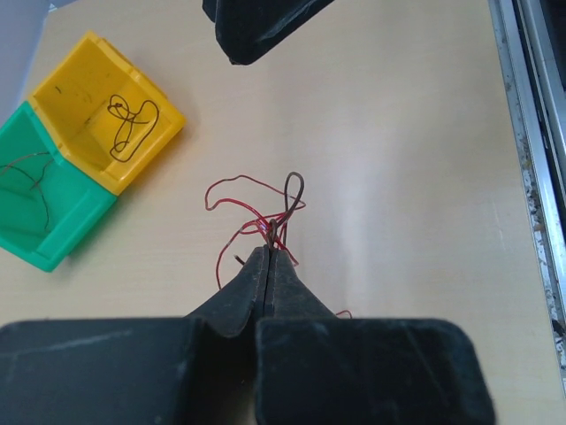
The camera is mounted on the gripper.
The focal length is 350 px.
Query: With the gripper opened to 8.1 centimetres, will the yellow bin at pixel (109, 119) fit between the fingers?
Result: No
